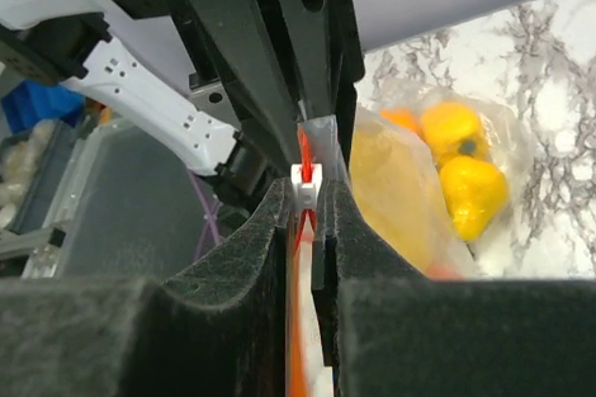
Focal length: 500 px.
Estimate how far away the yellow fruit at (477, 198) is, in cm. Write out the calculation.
Actual span: about 7.7 cm
Opposite edges: (464, 156), (486, 224)
Apparent span = sqrt((486 - 464)^2 + (224 - 156)^2) = 71 px
Depth = focal length * actual span / apparent span = 500 * 7.7 / 71 = 54.2 cm
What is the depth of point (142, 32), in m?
0.859
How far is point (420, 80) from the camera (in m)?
0.738
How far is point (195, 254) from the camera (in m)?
0.741
